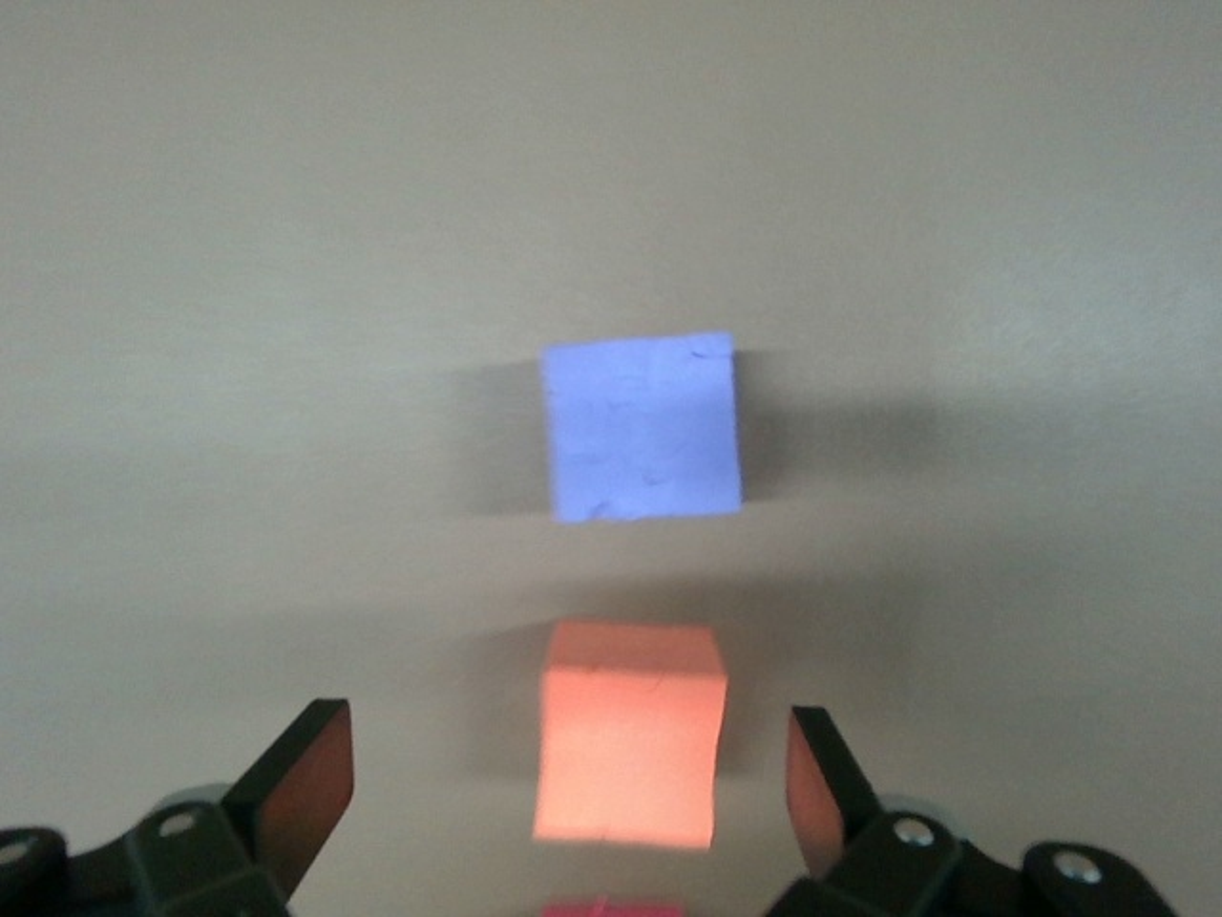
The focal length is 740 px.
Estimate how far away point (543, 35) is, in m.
0.287
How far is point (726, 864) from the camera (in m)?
0.315
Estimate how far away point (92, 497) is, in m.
0.304
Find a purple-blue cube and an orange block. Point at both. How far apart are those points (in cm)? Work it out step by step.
Purple-blue cube: at (644, 426), depth ≈ 24.1 cm
Orange block: at (631, 730), depth ≈ 25.3 cm
Offset in the image plane ≈ 10.3 cm
Depth offset = 25.3 - 24.1 = 1.2 cm
Straight-line distance = sqrt(offset in the image plane^2 + depth offset^2) = sqrt(10.3^2 + 1.2^2) = 10.4 cm
